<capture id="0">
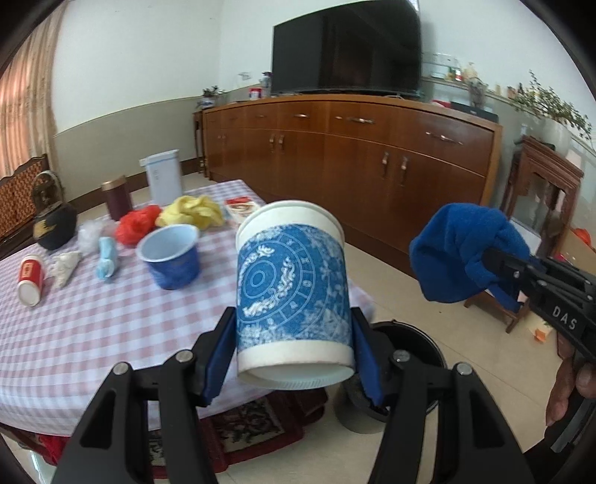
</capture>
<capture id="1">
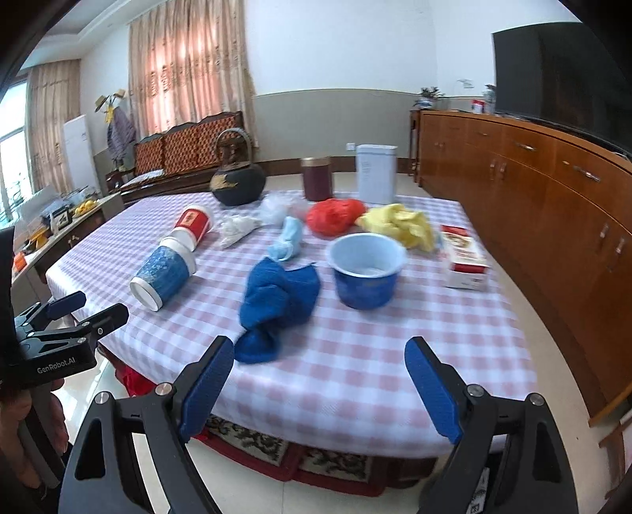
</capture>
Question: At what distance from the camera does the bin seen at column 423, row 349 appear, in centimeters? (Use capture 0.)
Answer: Around 43.0 cm

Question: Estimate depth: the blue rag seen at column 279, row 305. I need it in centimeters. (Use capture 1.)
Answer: Around 20.3 cm

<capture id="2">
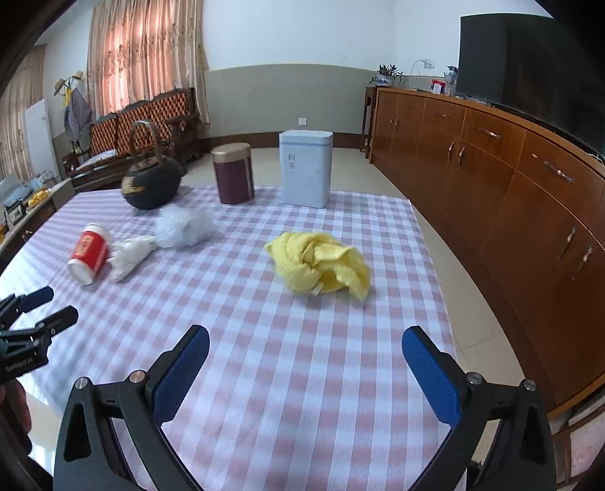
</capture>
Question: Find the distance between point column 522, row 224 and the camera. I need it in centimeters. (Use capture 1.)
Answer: Around 81.3 cm

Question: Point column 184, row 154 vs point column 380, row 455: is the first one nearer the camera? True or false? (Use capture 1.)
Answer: False

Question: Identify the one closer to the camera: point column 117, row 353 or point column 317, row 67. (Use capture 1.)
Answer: Point column 117, row 353

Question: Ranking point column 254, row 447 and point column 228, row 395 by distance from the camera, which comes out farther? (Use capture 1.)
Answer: Point column 254, row 447

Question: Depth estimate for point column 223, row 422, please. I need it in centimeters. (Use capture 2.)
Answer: Around 14.1 cm

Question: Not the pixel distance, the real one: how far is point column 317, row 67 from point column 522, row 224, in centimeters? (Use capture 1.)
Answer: Around 239.1 cm

